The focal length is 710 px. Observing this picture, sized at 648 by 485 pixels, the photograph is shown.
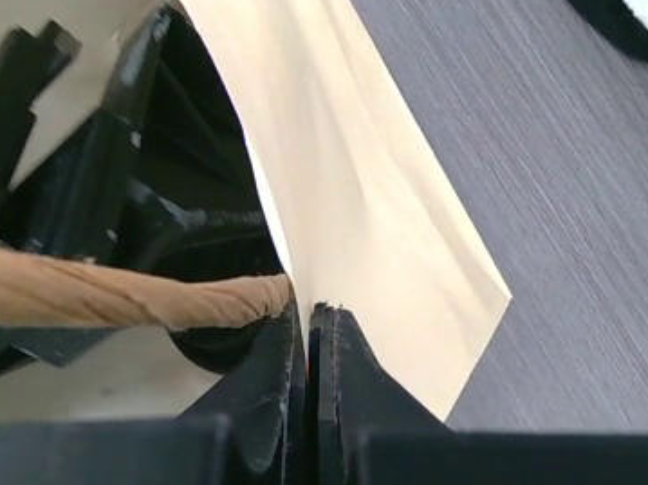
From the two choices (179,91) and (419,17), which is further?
(419,17)

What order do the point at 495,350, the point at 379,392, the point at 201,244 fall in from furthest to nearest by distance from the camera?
the point at 495,350 > the point at 201,244 > the point at 379,392

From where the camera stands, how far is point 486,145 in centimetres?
44.8

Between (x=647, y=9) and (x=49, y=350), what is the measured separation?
438mm

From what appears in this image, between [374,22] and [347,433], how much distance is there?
0.416 m

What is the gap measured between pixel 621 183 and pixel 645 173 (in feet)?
0.060

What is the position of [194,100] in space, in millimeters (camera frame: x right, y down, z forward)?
(-35, -38, 190)

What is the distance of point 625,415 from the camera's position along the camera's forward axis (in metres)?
0.417

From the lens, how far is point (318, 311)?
0.141 m

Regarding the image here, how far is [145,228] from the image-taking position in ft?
0.484

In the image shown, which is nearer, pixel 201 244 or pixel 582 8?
pixel 201 244

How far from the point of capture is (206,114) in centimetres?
19.3

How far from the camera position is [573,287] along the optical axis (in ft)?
1.416

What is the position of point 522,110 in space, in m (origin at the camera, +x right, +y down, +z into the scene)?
(0.129, -0.086, 0.456)

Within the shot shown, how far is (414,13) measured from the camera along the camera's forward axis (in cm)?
46.5

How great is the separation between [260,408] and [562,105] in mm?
420

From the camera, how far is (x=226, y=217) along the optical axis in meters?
0.181
